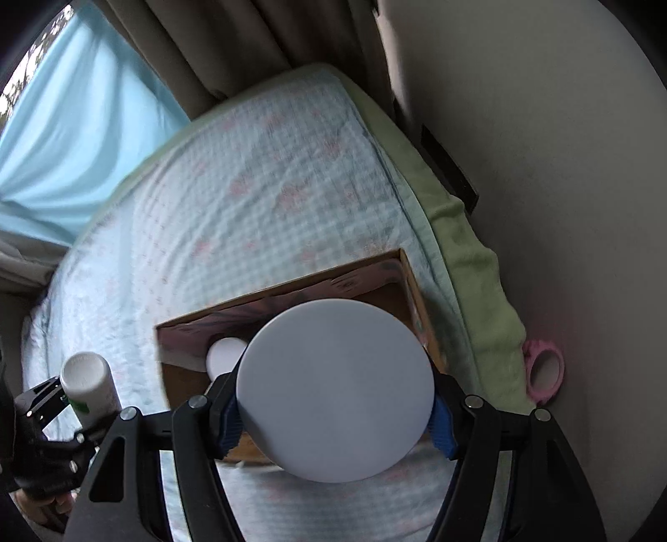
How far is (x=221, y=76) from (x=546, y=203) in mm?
738

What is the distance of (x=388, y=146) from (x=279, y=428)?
15.65 inches

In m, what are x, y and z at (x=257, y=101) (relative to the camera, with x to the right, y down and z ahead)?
(-0.166, -0.395, 0.448)

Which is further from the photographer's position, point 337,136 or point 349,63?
point 349,63

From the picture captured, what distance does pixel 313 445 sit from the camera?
0.077 m

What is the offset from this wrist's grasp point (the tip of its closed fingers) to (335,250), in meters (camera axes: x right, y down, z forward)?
(0.001, -0.078, 0.201)

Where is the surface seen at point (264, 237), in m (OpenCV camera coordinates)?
(-0.101, -0.065, 0.363)

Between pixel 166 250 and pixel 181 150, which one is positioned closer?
pixel 166 250

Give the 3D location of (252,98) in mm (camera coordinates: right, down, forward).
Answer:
(-185, -418, 458)

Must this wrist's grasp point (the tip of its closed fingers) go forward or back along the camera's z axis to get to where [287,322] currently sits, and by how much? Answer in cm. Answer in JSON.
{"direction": "back", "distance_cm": 4.1}

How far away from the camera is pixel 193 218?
412 millimetres

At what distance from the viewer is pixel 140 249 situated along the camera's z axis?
0.443 m

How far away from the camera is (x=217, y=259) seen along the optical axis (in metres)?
0.377

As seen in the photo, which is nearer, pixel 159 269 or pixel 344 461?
pixel 344 461

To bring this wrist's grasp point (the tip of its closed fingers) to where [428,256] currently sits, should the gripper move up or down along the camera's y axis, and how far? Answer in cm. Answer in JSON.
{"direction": "up", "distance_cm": 6.8}

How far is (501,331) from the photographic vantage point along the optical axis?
10.40 inches

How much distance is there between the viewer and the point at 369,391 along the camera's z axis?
0.081 m

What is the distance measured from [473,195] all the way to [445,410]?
541mm

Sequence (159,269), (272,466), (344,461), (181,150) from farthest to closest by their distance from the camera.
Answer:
1. (181,150)
2. (159,269)
3. (272,466)
4. (344,461)

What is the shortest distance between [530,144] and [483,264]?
19.8 centimetres

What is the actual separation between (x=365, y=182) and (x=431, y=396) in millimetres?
319

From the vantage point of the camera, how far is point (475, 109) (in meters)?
0.326

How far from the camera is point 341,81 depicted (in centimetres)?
41.5

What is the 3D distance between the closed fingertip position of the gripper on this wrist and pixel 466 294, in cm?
22.2

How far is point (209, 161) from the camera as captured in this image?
44.0cm

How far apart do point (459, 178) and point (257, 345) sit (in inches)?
23.17

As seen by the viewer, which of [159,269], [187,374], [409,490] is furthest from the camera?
[159,269]
